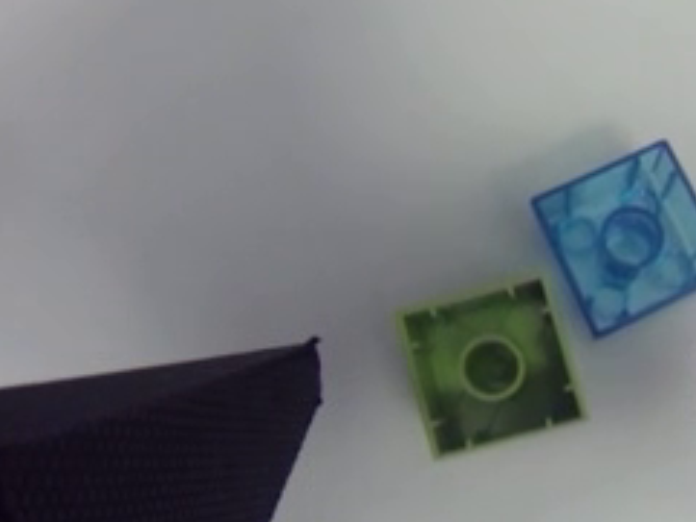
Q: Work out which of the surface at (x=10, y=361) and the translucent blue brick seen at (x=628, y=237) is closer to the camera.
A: translucent blue brick seen at (x=628, y=237)
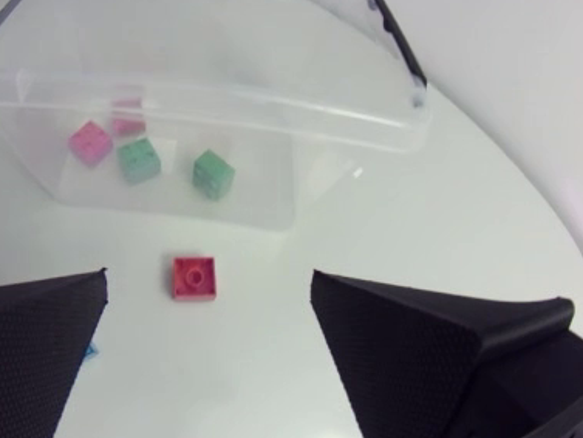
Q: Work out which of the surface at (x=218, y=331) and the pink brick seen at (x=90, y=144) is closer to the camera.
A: pink brick seen at (x=90, y=144)
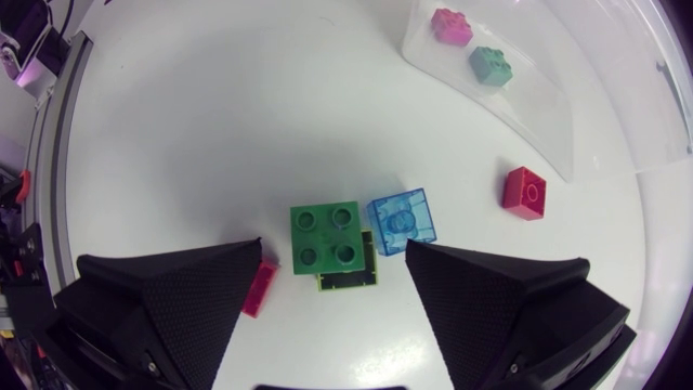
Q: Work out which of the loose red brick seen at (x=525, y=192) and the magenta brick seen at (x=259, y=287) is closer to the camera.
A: magenta brick
